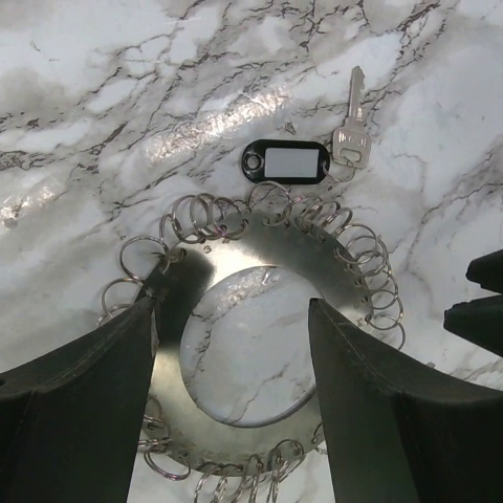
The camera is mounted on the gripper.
To keep away from the black tag, should the gripper head left or head right?

left

As the camera sees it, how much left or right, up or down, and forward or back does the silver key at pixel (352, 126) need to travel to get to the black tag at pixel (286, 162)? (in inches)

1.4 in left, then 0.9 in down, then 0.5 in back

